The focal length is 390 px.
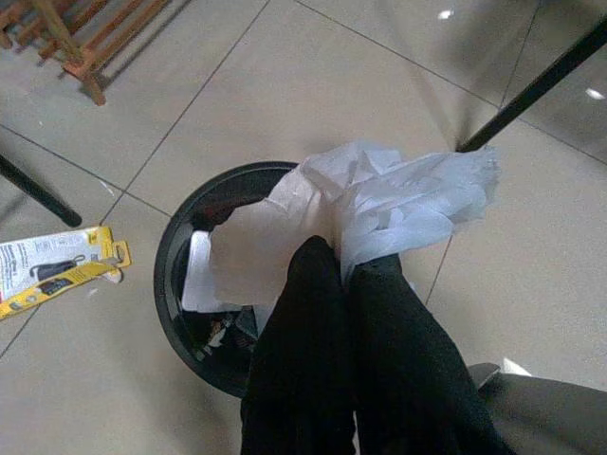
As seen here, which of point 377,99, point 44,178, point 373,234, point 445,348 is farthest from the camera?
point 377,99

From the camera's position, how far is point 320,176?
118 millimetres

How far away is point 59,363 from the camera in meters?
0.56

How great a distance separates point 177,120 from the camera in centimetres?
69.6

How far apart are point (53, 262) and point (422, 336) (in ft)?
2.12

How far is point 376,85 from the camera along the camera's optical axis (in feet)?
2.59

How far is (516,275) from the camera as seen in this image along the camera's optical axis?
727 mm

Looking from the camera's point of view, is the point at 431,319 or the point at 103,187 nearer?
the point at 431,319

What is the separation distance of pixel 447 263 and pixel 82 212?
24.88 inches

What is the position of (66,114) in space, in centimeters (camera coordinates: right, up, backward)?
(-41.4, 19.6, -66.2)

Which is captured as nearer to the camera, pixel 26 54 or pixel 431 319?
pixel 431 319

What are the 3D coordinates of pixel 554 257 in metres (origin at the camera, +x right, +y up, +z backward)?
(0.483, -0.058, -0.752)

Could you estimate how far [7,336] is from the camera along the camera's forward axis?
1.841ft

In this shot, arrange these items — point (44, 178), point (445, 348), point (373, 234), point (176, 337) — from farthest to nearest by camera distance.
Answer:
point (44, 178) → point (176, 337) → point (373, 234) → point (445, 348)

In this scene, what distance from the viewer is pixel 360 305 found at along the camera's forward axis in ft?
0.22

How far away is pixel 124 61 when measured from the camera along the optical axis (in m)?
0.70

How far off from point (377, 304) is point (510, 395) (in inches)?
11.90

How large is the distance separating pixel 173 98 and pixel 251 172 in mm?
378

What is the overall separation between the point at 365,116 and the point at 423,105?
131mm

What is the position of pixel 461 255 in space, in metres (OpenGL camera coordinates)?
(0.286, -0.051, -0.716)

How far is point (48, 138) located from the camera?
2.120ft

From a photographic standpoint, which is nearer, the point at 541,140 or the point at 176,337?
the point at 176,337

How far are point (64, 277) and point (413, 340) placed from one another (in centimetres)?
62.2
